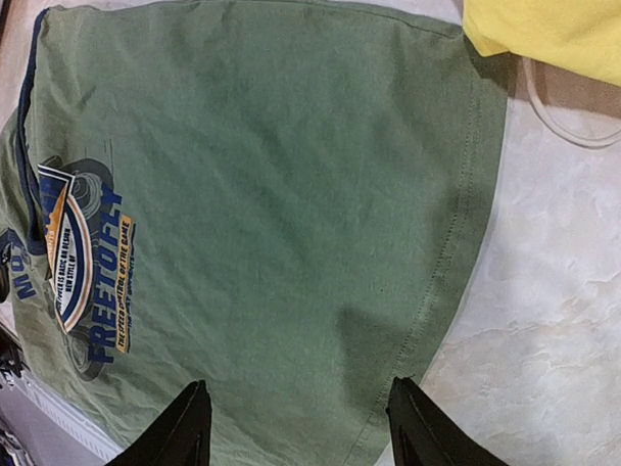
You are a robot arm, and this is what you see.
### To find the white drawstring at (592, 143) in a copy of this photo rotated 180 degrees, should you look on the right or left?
left

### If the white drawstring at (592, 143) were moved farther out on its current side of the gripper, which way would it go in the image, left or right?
right

